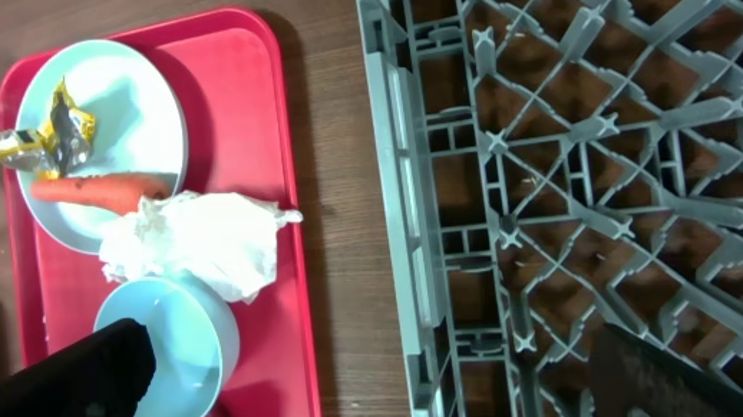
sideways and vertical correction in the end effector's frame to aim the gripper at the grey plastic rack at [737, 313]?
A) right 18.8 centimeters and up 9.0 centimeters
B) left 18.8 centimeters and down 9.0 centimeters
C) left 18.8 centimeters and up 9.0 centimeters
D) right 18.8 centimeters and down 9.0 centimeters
D) right 18.8 centimeters and down 9.0 centimeters
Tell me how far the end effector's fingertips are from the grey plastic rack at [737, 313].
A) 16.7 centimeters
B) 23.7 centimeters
B) 23.7 centimeters
